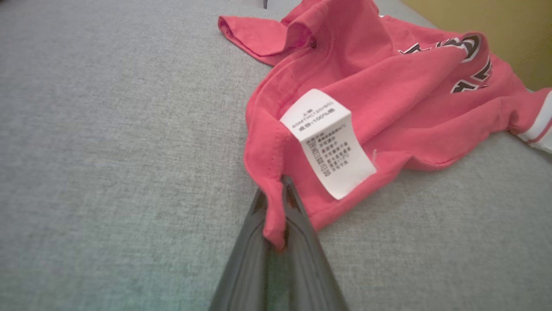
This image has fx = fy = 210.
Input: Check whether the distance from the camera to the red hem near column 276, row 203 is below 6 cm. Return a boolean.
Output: false
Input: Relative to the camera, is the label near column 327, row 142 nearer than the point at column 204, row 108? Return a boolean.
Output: true
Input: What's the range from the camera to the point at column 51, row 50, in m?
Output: 0.124 m
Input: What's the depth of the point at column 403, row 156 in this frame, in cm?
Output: 11.3 cm
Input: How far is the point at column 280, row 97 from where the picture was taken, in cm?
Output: 12.7 cm
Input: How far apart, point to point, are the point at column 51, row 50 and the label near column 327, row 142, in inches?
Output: 7.1 in
